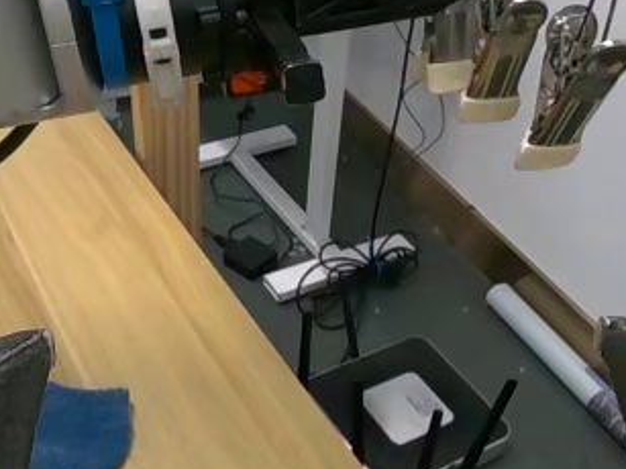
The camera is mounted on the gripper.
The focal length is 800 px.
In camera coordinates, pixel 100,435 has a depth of 0.38m.
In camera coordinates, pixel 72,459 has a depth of 0.37m.
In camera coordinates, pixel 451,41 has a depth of 0.30m.
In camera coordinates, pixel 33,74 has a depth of 0.27m.
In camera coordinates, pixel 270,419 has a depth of 0.40m.
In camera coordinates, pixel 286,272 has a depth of 1.38m.
